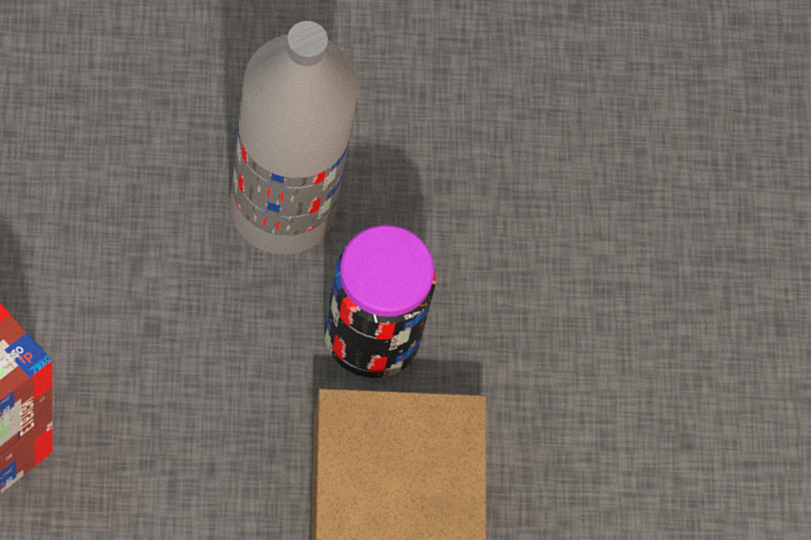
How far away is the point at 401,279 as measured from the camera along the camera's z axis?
2.703 meters

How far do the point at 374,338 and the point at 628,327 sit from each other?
242 millimetres

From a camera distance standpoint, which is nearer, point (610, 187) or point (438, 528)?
point (438, 528)

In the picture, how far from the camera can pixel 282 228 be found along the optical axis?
2.810 metres

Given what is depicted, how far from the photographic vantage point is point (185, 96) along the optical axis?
290.8cm

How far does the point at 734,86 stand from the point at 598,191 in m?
0.158

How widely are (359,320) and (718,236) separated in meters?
0.358

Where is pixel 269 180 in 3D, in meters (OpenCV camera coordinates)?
(-0.107, -0.070, 2.733)

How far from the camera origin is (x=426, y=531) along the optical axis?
2.711m

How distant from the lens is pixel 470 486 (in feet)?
8.952

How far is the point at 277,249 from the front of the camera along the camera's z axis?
285.1 cm

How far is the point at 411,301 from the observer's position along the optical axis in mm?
2697

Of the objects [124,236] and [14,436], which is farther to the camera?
[124,236]

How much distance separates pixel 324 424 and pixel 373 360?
78 millimetres

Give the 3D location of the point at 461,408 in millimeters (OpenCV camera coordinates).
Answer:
(45, 110, 2753)

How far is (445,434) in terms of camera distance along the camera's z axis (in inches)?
108.01

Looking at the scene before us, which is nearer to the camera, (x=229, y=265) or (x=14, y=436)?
(x=14, y=436)
